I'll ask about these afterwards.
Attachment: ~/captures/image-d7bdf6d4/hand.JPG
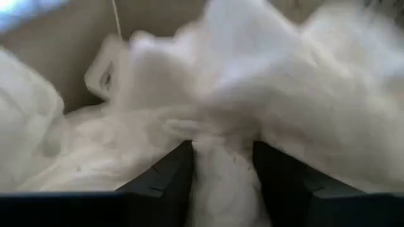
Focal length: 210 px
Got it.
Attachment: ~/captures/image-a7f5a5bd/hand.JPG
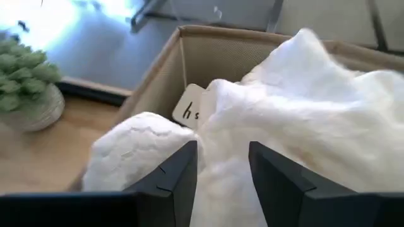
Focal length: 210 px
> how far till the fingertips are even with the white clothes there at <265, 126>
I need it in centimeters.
2.5
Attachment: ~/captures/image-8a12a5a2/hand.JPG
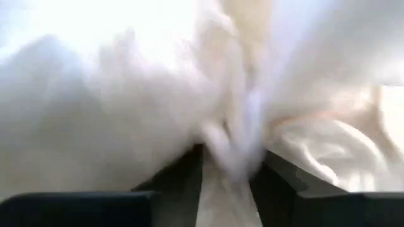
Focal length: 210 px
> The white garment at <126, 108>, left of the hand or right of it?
left
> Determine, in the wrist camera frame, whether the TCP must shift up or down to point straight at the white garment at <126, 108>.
up
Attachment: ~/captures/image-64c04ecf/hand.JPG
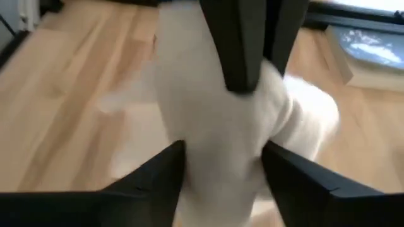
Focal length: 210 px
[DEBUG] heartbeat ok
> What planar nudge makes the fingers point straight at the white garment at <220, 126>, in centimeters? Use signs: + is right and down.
[-0.4, -1.9]
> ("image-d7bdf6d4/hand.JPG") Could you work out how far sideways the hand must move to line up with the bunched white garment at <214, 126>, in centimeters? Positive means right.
-0.6
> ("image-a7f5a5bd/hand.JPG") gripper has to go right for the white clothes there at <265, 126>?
yes
